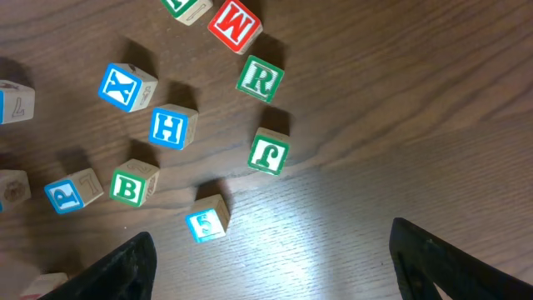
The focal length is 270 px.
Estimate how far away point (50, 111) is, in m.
0.26
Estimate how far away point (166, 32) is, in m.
0.23
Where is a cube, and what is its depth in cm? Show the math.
Pixel: (136, 175)
Edges: (113, 176), (155, 189)
Size in pixels = sqrt((155 - 113)^2 + (189 - 176)^2) = 44 px
Physical size ≈ 4.1 cm
Distance = focal length * physical size / size in pixels = 270 * 4.1 / 44 = 25.2 cm
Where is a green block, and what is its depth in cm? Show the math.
Pixel: (261, 76)
Edges: (242, 71), (278, 87)
Size in pixels = sqrt((278 - 242)^2 + (87 - 71)^2) = 39 px
Physical size ≈ 3.1 cm
Distance = focal length * physical size / size in pixels = 270 * 3.1 / 39 = 21.5 cm
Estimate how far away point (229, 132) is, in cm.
25.5
